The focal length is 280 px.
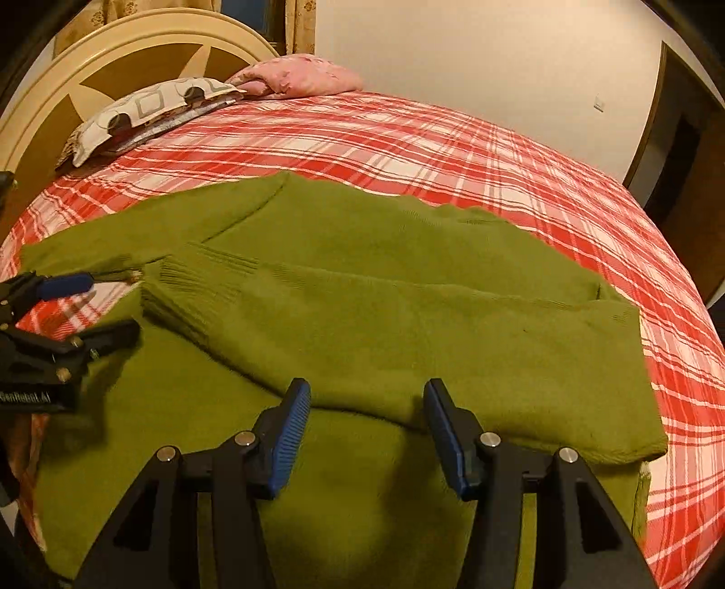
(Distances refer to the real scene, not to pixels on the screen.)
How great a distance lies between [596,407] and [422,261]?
0.504 ft

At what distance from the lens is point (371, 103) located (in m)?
0.727

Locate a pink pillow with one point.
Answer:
(295,76)

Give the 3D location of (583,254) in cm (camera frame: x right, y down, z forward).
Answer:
(25.9, -6.8, 25.2)

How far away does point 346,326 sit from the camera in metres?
0.151

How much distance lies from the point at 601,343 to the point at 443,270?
137 millimetres

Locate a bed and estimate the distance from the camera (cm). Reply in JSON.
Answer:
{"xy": [520, 150], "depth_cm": 58.8}

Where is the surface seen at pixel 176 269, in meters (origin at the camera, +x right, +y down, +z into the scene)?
(-0.128, -0.028, 0.155)

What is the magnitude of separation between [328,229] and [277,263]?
0.054 m

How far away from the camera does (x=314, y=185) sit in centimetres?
25.1

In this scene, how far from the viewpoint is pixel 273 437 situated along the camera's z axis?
7.8cm

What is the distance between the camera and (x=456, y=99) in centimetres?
137.9

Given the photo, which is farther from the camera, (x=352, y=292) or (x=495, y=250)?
(x=495, y=250)

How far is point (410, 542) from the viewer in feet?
0.280

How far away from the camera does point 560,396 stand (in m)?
0.121

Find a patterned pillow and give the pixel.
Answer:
(145, 108)

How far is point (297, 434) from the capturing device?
0.307ft

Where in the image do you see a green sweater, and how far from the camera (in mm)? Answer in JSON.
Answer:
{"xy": [408, 326], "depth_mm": 156}

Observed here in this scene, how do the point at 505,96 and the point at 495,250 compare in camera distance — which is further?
the point at 505,96

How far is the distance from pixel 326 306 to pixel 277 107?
29.48 inches

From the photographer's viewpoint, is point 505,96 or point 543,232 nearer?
point 543,232
